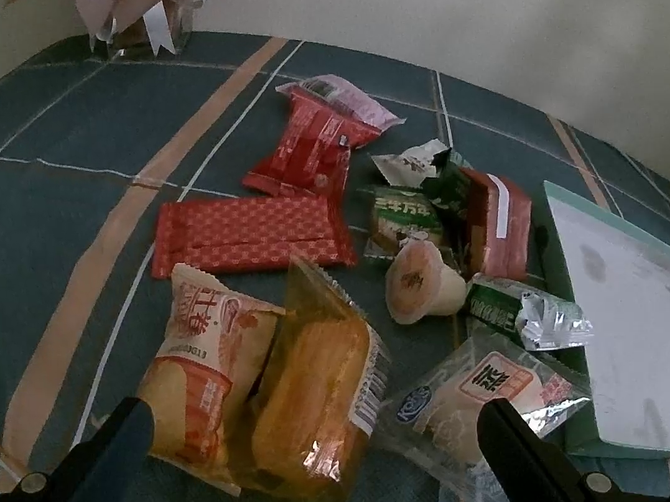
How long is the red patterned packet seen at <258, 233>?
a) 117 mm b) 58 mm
a
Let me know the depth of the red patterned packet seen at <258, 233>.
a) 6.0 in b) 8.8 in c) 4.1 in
b
